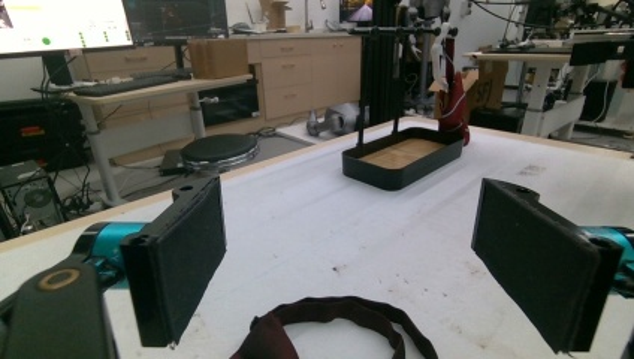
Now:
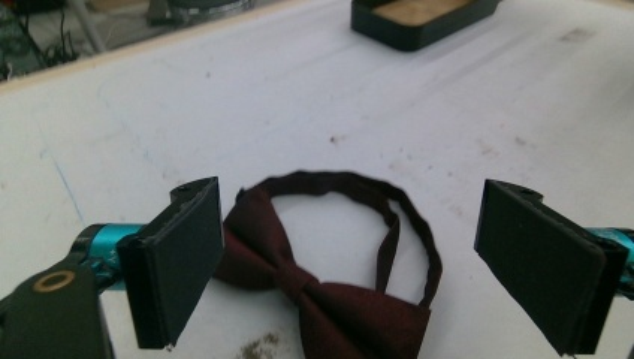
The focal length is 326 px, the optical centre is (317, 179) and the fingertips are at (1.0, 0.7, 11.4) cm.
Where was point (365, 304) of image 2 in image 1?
out of view
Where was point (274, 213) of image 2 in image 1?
[287, 338]
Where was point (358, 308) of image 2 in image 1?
out of view
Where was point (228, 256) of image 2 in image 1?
out of view
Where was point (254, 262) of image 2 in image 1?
out of view
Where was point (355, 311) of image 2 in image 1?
out of view
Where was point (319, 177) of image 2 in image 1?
[325, 302]
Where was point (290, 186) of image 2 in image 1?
[300, 313]
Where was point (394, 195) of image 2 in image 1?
[395, 317]
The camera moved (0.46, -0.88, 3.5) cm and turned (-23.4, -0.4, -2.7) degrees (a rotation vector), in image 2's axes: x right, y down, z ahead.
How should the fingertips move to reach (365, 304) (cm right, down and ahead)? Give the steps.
Same point in image 1: out of view, so can't triangulate
Depth by eye ≈ 14.0 cm
Right of the camera = (x - centre x) * depth / focal length = (365 - 317) * 14.0 / 326 = 2.1 cm
Down from the camera = (y - centre y) * depth / focal length = (304 - 179) * 14.0 / 326 = 5.4 cm
Offset = (right, down, depth) - fingertips = (2.1, 5.4, 14.0) - (1.0, 0.7, 11.4) = (1.1, 4.7, 2.6) cm
Between the fingers? no
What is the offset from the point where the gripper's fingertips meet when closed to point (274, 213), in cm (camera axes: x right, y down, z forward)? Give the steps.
Same point in image 1: (287, 338)
Lens distortion: small, but the parallax is too slight for a reliable depth
Depth by eye ≈ 17.6 cm
Right of the camera = (x - centre x) * depth / focal length = (274 - 317) * 17.6 / 326 = -2.3 cm
Down from the camera = (y - centre y) * depth / focal length = (213 - 179) * 17.6 / 326 = 1.8 cm
Offset = (right, down, depth) - fingertips = (-2.3, 1.8, 17.6) - (1.0, 0.7, 11.4) = (-3.3, 1.1, 6.2) cm
Between the fingers? no
